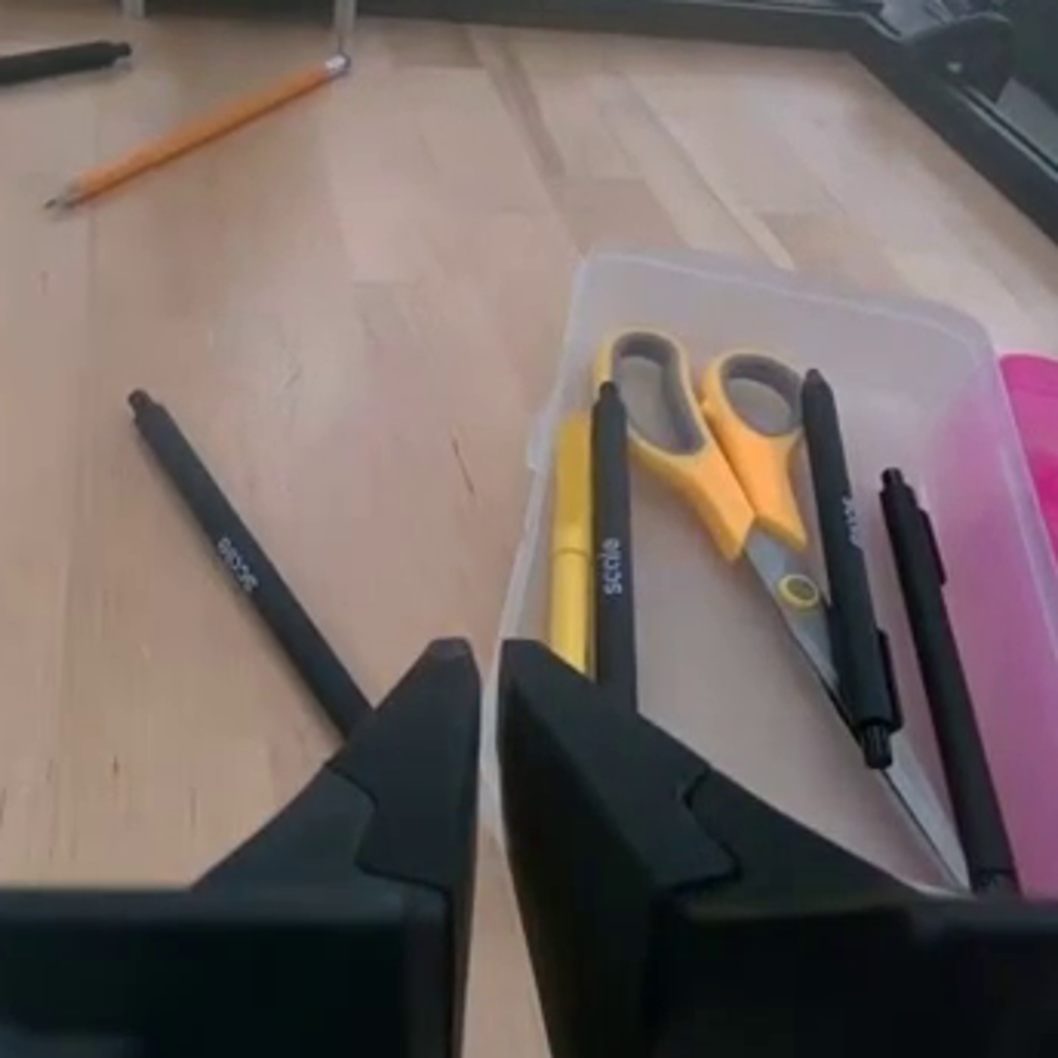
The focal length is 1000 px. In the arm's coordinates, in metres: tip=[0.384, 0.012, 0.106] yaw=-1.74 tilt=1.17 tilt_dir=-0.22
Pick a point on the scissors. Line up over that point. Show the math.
Scissors: pixel (718, 425)
Going straight down, the gripper lands at: (391, 1049)
Error right in the image ≈ 0.099 m
Error up in the image ≈ 0.177 m
Image right, in the arm's axes = (cos(yaw), sin(yaw)) = (cos(-1.74), sin(-1.74)) = (-0.168, -0.986)
Image up, in the arm's axes = (-sin(yaw), cos(yaw)) = (0.986, -0.168)
Move = error right * image right + error up * image up = 0.099 * (-0.168, -0.986) + 0.177 * (0.986, -0.168) = (0.158, -0.127) m
Goal = tip + move = (0.384, 0.012) + (0.158, -0.127) = (0.542, -0.115) m
Distance to move = sqrt(0.158^2 + (-0.127)^2) = 0.203 m
Lined up before moving (within 0.02 m)? 0.203 >= 0.02, so no
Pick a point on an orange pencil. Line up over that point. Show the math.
Orange pencil: pixel (315, 78)
Going straight down, the gripper lands at: (391, 1049)
Error right in the image ≈ -0.042 m
Error up in the image ≈ 0.412 m
Image right, in the arm's axes = (cos(yaw), sin(yaw)) = (cos(-1.74), sin(-1.74)) = (-0.168, -0.986)
Image up, in the arm's axes = (-sin(yaw), cos(yaw)) = (0.986, -0.168)
Move = error right * image right + error up * image up = -0.042 * (-0.168, -0.986) + 0.412 * (0.986, -0.168) = (0.413, -0.028) m
Goal = tip + move = (0.384, 0.012) + (0.413, -0.028) = (0.797, -0.016) m
Distance to move = sqrt(0.413^2 + (-0.028)^2) = 0.414 m
Lined up before moving (within 0.02 m)? 0.414 >= 0.02, so no
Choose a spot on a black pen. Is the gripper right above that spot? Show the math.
Black pen: pixel (908, 527)
Going straight down, the gripper lands at: (391, 1049)
Error right in the image ≈ 0.148 m
Error up in the image ≈ 0.141 m
Image right, in the arm's axes = (cos(yaw), sin(yaw)) = (cos(-1.74), sin(-1.74)) = (-0.168, -0.986)
Image up, in the arm's axes = (-sin(yaw), cos(yaw)) = (0.986, -0.168)
Move = error right * image right + error up * image up = 0.148 * (-0.168, -0.986) + 0.141 * (0.986, -0.168) = (0.114, -0.170) m
Goal = tip + move = (0.384, 0.012) + (0.114, -0.170) = (0.498, -0.158) m
Distance to move = sqrt(0.114^2 + (-0.170)^2) = 0.205 m
Lined up (within 0.02 m)? 0.205 >= 0.02, so no
